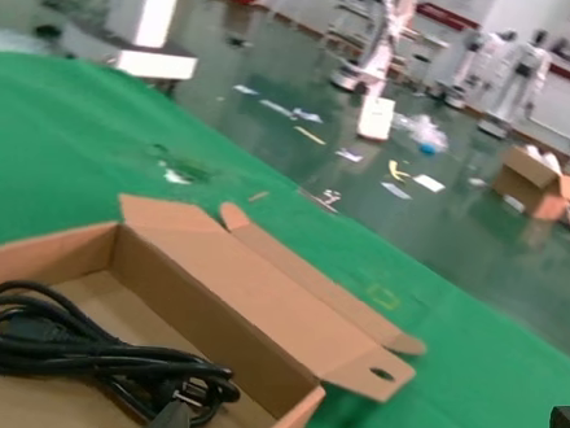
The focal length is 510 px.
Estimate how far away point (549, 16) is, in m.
5.696
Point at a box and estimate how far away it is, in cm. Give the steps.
Location: (542, 191)
Edges: (501, 169), (568, 204)
Span in the image = √((568 − 501)² + (204 − 169)²) = 76 px
Physical span ≈ 62.3 cm
Depth = focal length × physical span ÷ span in the image = 510 × 62.3 ÷ 76 = 418.1 cm
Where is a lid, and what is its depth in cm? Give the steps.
Location: (320, 339)
Edges: (130, 196), (393, 393)
Span in the image = √((393 − 130)² + (393 − 196)²) = 329 px
Physical span ≈ 32.0 cm
Depth = focal length × physical span ÷ span in the image = 510 × 32.0 ÷ 329 = 49.6 cm
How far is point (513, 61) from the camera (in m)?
5.844
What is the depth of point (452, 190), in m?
4.030
